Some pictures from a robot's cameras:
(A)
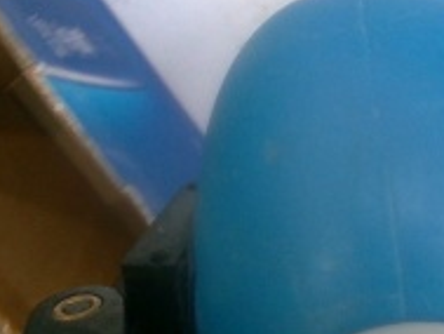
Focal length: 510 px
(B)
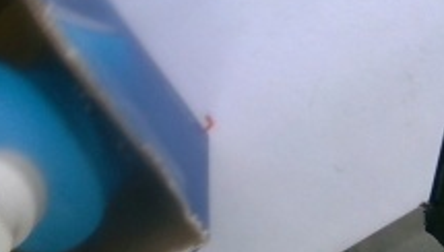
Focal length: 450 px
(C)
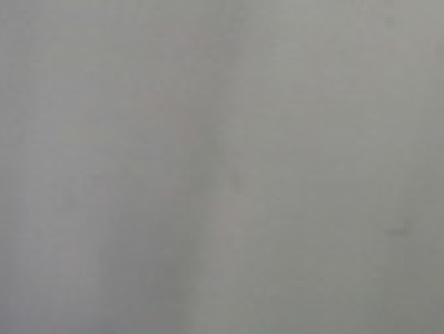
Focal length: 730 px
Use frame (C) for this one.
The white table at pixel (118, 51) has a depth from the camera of 216 millimeters.
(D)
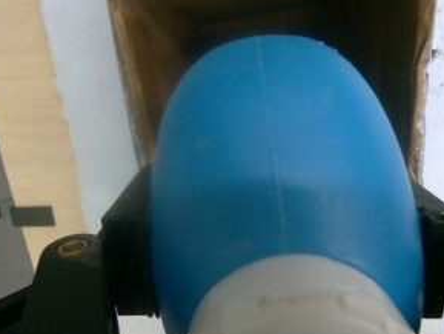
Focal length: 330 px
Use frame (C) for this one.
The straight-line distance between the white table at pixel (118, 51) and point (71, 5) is 19 millimeters.
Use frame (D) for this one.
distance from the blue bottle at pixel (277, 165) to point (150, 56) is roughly 86 millimeters
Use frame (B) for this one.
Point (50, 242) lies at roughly 175 millimeters from the camera.
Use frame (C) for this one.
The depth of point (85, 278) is 239 millimeters.
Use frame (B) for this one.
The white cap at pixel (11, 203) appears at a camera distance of 138 millimeters.
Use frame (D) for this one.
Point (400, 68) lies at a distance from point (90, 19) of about 251 millimeters.
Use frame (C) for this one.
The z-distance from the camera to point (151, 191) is 231 millimeters.
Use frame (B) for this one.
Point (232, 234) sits 355 millimeters from the camera.
